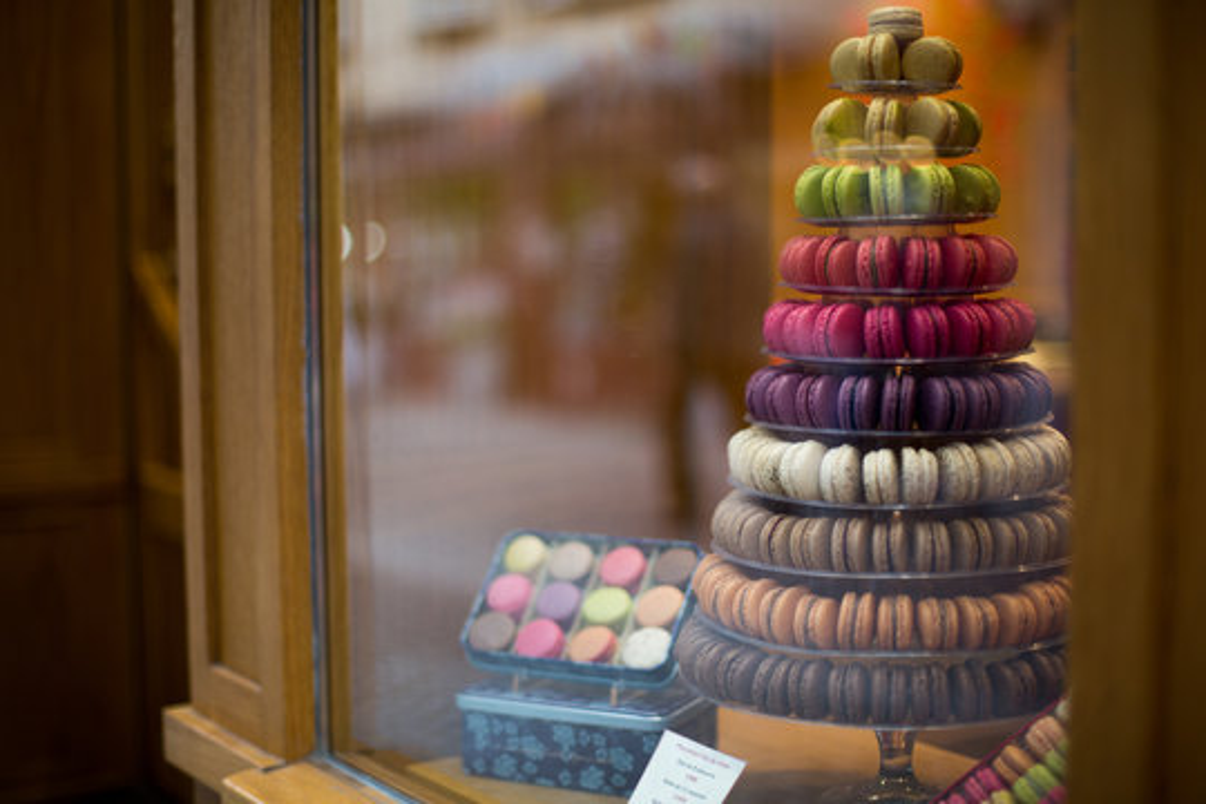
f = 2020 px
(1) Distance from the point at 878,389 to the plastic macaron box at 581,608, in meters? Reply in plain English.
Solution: Approximately 0.40 metres.
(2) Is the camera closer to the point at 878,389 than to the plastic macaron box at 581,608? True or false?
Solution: true
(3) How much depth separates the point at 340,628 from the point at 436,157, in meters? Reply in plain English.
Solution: My estimate is 0.36 metres.
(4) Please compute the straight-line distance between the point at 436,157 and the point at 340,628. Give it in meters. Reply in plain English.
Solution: It's about 0.60 metres.
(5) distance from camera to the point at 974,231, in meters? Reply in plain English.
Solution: Looks like 1.46 metres.
